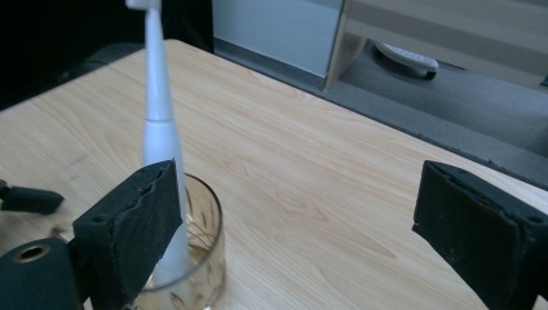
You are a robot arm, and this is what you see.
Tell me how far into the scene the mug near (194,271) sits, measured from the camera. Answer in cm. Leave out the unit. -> 14.5
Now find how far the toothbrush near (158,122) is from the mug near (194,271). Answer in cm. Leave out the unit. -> 8.3
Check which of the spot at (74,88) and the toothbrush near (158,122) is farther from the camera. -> spot at (74,88)
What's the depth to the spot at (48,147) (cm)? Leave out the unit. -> 32.4
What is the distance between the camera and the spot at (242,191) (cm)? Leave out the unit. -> 30.3
